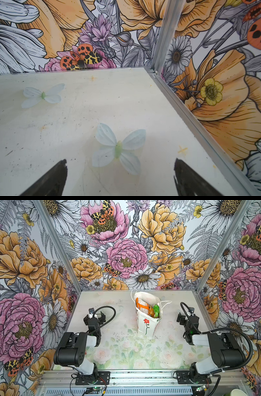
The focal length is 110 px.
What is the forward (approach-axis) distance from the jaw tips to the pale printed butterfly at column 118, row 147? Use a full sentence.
The fingertips would draw even with the pale printed butterfly at column 118, row 147 after a forward move of 3.5 inches.
